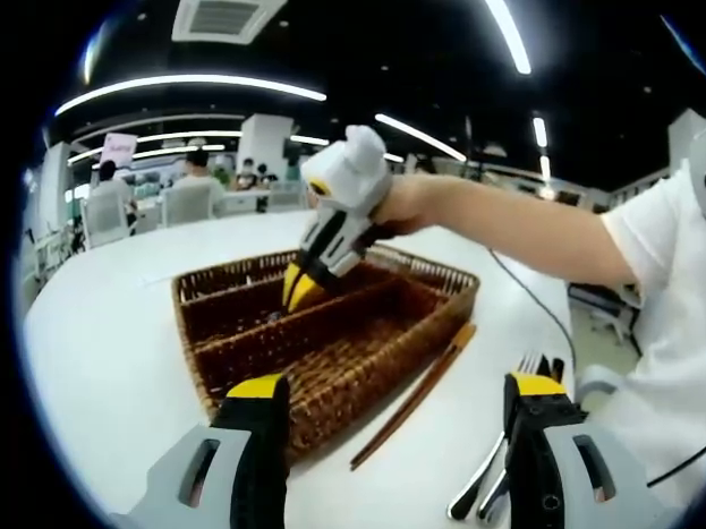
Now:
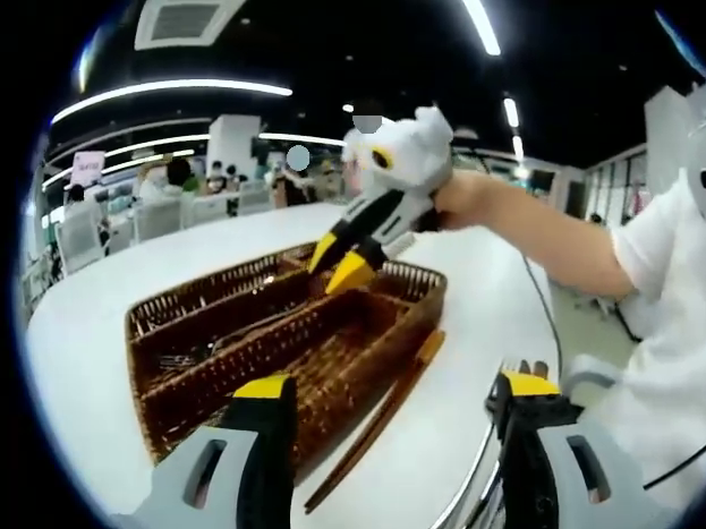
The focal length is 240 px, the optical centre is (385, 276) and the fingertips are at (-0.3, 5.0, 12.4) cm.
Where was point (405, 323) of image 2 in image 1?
[440, 314]
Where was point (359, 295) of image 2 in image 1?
[403, 285]
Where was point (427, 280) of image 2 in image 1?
[461, 280]
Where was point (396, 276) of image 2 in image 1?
[432, 275]
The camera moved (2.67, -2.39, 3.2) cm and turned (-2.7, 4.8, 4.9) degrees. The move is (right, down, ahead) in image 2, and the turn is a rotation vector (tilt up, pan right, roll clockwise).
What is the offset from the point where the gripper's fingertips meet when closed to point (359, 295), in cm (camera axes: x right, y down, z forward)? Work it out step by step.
Same point in image 1: (403, 285)
Lens distortion: small
Corrected for the turn = (403, 285) rotated by (2.7, -4.8, -4.9) degrees = (383, 273)
Parallax in x = 383 - 359 = 24 px
Pixels from centre = 383 - 385 = -2 px
Depth = (focal length * move right - pixels from centre * move ahead) / parallax = (240 * 2.67 - (-2) * 3.2) / 24 = (640.8 - (-6.4)) / 24 = 647.2 / 24 = 27.0 cm
Right of the camera = (x - centre x) * depth / focal length = (359 - 385) * 27.0 / 240 = -2.9 cm
Down from the camera = (y - centre y) * depth / focal length = (295 - 276) * 27.0 / 240 = 2.1 cm
From the fingertips = (right, down, depth) - fingertips = (-2.9, 2.1, 27.0) - (-0.3, 5.0, 12.4) = (-2.6, -2.9, 14.6) cm
Between the fingers? no
